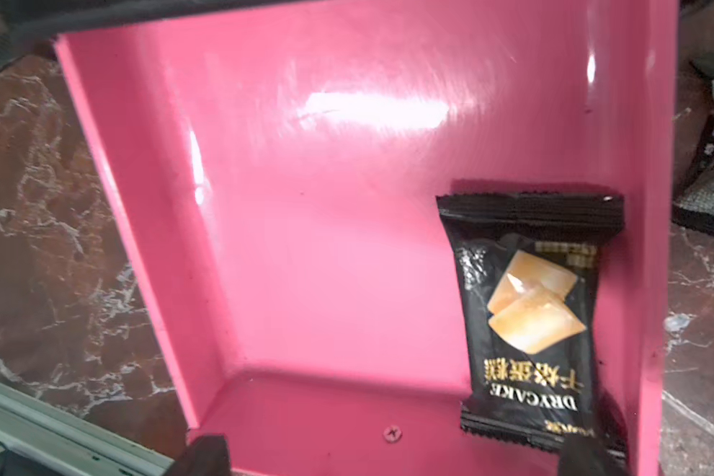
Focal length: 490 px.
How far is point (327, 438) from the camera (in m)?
0.188
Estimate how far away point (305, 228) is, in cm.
18.6
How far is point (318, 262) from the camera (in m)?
0.190
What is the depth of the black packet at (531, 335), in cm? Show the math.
Real span ≈ 8.2 cm
Endpoints: (530, 193), (532, 446)
Span in pixels = √((532 − 530)² + (446 − 193)²) = 253 px
Depth = focal length × real span / span in pixels = 490 × 8.2 / 253 = 15.9 cm
